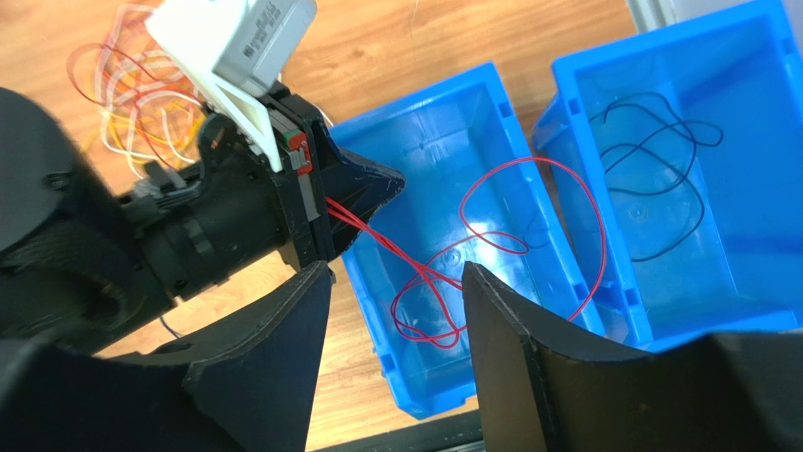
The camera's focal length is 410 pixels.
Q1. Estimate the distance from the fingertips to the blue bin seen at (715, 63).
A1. 13.3 inches

